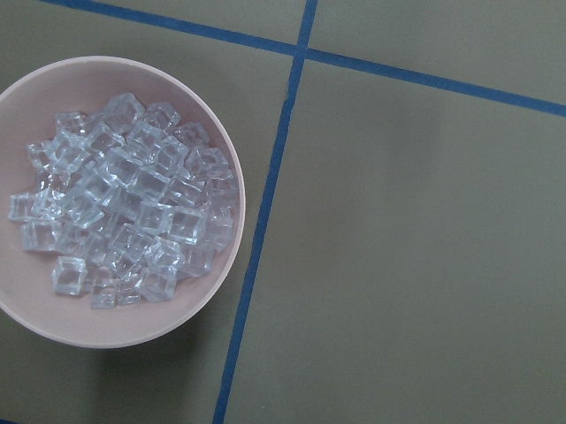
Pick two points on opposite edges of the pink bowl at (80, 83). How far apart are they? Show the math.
True size ≈ 19.8 cm
Opposite edges: (122, 58), (122, 345)
Apparent size = 345 - 58 = 287 px
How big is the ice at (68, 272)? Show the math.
True size ≈ 2.9 cm
Opposite edges: (65, 293), (71, 257)
Apparent size = sqrt((71 - 65)^2 + (293 - 257)^2) = 36 px
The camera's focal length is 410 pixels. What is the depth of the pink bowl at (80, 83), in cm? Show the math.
Distance = focal length * true size / apparent size = 410 * 19.8 / 287 = 28.3 cm
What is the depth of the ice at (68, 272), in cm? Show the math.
Distance = focal length * true size / apparent size = 410 * 2.9 / 36 = 33.0 cm
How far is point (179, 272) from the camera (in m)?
0.332
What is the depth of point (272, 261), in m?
0.380
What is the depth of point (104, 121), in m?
0.328
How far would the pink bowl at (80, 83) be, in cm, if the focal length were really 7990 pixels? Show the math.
Distance = focal length * true size / apparent size = 7990 * 19.8 / 287 = 551.2 cm
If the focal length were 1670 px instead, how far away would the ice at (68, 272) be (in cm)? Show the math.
Distance = focal length * true size / apparent size = 1670 * 2.9 / 36 = 134.5 cm
